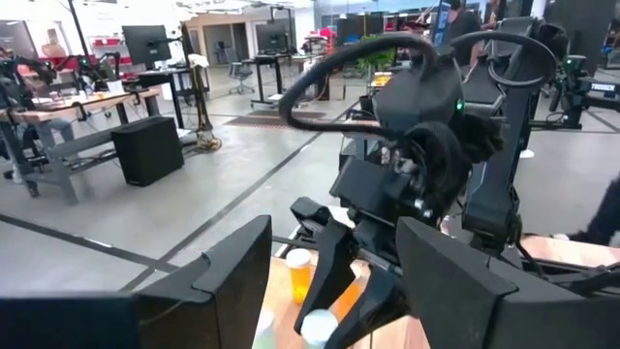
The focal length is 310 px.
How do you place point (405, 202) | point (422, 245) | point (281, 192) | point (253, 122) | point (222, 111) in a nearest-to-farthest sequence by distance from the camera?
point (422, 245)
point (405, 202)
point (281, 192)
point (253, 122)
point (222, 111)

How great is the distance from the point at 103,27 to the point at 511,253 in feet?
16.697

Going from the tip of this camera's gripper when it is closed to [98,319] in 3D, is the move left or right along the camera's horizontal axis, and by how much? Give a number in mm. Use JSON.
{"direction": "left", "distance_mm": 34}

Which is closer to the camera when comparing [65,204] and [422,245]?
[422,245]

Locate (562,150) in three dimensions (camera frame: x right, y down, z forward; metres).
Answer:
(2.616, -0.275, 3.241)

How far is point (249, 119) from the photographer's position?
5212 millimetres

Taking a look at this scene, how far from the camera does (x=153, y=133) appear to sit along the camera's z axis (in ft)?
10.288

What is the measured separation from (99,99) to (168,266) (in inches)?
71.69

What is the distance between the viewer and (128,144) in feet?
9.743

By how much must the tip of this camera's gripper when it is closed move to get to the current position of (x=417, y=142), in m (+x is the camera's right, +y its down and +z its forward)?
(0.064, -0.043, 0.113)

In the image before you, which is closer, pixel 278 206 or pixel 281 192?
pixel 278 206

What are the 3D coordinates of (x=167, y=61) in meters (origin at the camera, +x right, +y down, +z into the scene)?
(-1.872, -1.492, 4.028)

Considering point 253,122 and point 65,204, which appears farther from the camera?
point 253,122

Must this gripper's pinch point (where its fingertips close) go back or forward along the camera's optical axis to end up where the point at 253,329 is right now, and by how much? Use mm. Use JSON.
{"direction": "back", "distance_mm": 26}

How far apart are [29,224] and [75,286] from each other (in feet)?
3.882

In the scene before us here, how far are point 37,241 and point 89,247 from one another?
48.2cm

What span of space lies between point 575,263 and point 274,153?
3328 mm

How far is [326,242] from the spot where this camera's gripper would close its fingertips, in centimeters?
15.9

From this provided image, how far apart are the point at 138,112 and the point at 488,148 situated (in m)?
4.275

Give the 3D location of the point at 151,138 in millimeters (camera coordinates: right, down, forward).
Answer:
(-1601, -388, 3116)

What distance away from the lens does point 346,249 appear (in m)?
0.267

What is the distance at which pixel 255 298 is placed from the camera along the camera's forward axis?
0.275 ft

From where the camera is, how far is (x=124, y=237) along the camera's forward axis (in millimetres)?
2327

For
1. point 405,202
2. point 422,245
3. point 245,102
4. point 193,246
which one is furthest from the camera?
point 245,102

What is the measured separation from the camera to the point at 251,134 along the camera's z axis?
451.6 cm

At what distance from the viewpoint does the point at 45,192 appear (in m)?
3.113

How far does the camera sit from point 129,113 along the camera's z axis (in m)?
3.752
